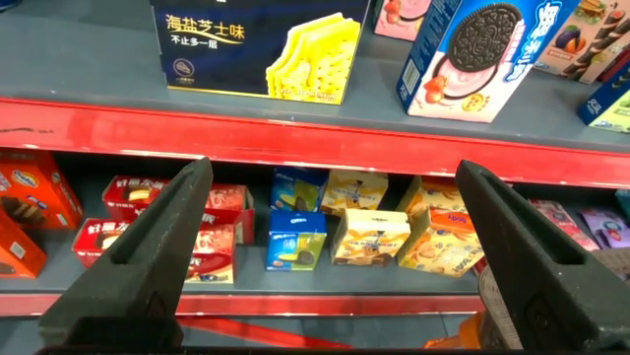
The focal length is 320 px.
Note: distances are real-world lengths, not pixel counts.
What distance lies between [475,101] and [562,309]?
25.7 centimetres

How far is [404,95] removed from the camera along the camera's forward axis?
0.30 meters

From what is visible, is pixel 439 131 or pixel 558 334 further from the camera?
pixel 439 131

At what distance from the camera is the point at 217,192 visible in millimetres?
538

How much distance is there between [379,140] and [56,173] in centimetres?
50.5

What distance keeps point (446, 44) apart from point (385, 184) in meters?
0.37

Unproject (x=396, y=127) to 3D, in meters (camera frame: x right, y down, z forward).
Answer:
(0.073, -0.044, 0.288)

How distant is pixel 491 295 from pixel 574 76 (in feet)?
1.10

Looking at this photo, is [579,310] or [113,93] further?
[113,93]

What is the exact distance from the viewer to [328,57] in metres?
0.25

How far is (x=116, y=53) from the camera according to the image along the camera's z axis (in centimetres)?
28.2

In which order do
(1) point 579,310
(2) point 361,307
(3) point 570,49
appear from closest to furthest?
(1) point 579,310, (3) point 570,49, (2) point 361,307

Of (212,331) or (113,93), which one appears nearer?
(113,93)

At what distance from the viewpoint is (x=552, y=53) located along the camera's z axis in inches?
15.64

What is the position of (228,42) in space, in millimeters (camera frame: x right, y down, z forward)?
(-63, -98, 235)

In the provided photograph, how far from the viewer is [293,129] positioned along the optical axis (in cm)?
26.2

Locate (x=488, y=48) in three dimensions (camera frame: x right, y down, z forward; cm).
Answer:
(13.8, -10.1, 25.2)

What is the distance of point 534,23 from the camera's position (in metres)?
0.24

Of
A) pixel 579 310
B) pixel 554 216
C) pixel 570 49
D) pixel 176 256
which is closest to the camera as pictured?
pixel 579 310

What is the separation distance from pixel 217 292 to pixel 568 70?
0.61 m

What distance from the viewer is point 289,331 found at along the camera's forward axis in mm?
876

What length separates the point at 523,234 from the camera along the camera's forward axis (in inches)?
3.32

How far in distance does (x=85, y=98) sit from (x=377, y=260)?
1.677 ft
